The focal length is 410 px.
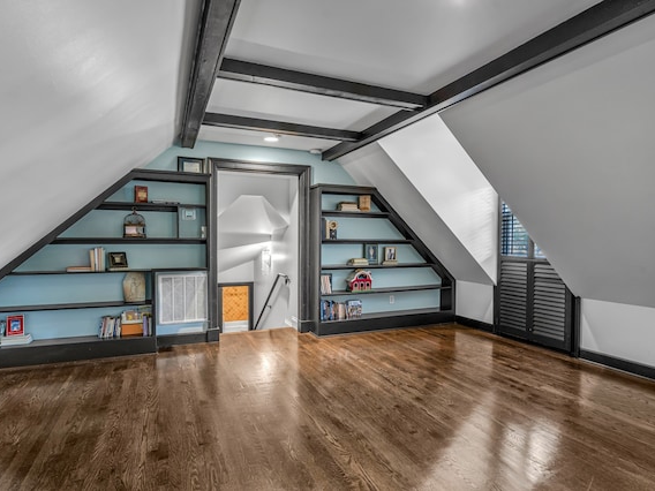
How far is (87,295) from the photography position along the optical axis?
4.23 metres

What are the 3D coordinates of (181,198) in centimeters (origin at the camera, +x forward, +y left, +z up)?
(470, 171, 55)

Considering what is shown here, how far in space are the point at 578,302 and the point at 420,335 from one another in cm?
179

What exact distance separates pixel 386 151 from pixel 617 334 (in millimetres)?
2868

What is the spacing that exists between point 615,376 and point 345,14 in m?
3.85

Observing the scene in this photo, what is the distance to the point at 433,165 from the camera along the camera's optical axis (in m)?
4.59

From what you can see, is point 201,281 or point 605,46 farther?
point 201,281

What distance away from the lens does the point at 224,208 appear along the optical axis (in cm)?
648

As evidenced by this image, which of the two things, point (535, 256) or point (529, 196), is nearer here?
point (529, 196)

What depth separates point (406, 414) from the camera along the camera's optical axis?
9.55 feet

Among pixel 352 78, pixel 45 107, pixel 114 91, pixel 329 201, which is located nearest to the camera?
pixel 45 107

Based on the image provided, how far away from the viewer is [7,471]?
7.01ft

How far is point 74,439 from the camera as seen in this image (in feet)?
8.16

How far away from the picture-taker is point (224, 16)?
1.88 meters

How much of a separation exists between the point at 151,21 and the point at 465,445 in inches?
110

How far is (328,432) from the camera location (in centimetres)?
263

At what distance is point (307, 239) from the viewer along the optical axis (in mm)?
5377

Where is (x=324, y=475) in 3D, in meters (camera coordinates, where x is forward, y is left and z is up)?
(2.16, 0.02, -1.23)

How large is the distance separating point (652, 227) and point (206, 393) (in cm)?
357

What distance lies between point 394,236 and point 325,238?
114 cm

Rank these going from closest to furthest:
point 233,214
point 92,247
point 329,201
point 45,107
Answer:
point 45,107
point 92,247
point 329,201
point 233,214

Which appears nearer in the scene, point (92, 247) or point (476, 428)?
point (476, 428)

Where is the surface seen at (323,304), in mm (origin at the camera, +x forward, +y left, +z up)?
(5176, 55, -757)
